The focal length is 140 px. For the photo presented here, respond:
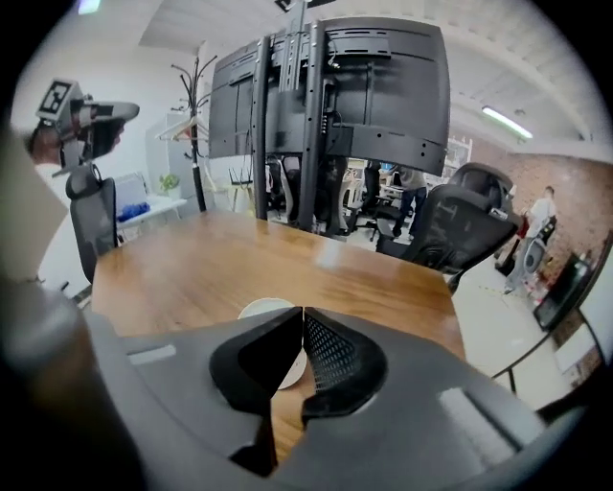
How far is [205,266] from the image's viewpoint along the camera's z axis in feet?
0.976

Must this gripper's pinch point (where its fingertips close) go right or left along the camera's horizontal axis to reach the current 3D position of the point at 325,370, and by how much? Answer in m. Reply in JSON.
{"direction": "right", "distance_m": 0.020}

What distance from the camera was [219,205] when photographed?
69.15 inches

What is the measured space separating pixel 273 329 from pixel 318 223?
0.589 meters

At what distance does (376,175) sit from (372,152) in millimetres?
1930

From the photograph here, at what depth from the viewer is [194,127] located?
2.011ft

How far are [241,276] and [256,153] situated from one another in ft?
1.397

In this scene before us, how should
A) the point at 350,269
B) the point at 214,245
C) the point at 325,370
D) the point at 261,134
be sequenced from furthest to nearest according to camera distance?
the point at 261,134 → the point at 214,245 → the point at 350,269 → the point at 325,370

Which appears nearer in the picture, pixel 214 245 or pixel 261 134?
pixel 214 245

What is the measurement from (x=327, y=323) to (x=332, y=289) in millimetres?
194

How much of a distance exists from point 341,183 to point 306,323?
0.949 meters

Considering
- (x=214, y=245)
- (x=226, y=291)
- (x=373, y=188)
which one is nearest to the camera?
(x=226, y=291)

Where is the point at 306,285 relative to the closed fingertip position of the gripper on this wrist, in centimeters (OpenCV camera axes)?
(0.8, 3.5, 16.9)

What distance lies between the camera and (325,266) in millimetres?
328

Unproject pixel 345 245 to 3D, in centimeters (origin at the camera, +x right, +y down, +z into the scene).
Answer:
(11.3, 1.6, 40.9)

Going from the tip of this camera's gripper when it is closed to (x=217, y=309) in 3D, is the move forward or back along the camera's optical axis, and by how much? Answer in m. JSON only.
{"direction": "forward", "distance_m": 0.102}

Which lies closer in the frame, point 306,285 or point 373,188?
point 306,285

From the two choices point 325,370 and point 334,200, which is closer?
point 325,370

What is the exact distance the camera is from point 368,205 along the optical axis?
2.041m

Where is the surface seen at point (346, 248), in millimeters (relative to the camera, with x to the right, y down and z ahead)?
(112, 24, 398)

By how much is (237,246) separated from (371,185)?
213.3 centimetres

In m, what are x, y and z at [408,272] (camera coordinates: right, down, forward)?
(0.256, 0.081, 0.314)

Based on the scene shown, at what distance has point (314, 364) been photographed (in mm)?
89

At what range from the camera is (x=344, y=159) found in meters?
0.829

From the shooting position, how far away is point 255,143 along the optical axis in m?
0.441

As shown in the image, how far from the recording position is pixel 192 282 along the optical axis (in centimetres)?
25.0

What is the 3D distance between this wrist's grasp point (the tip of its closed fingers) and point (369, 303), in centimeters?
19.0
